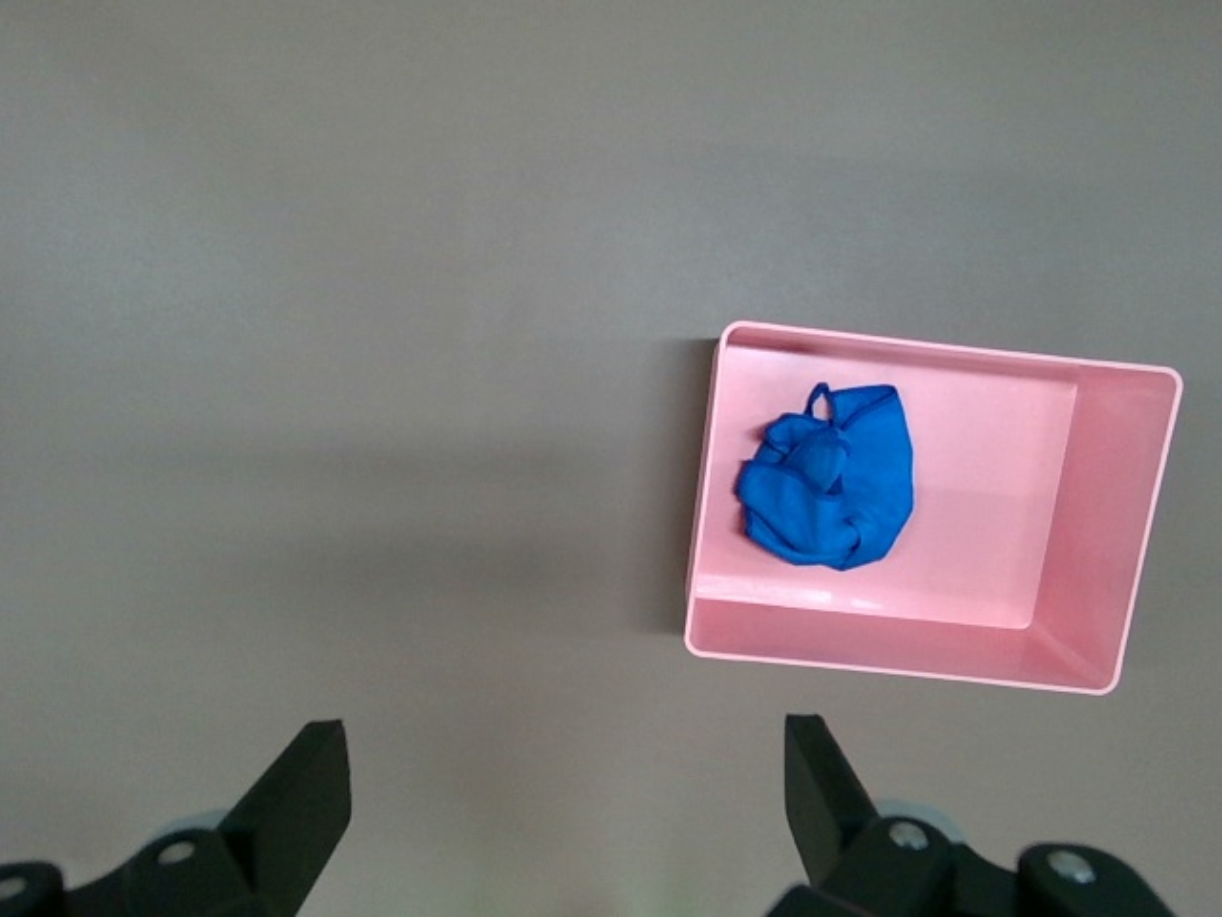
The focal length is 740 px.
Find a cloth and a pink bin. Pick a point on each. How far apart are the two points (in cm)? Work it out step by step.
Cloth: at (825, 488), depth ≈ 57.5 cm
Pink bin: at (1012, 572), depth ≈ 63.2 cm
Difference across the image ≈ 19.3 cm
Depth difference = 63.2 - 57.5 = 5.7 cm
Distance = √(difference across the image² + depth difference²) = √(19.3² + 5.7²) = 20.1 cm
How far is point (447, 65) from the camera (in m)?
0.575
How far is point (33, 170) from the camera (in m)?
0.591
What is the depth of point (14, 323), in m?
0.610
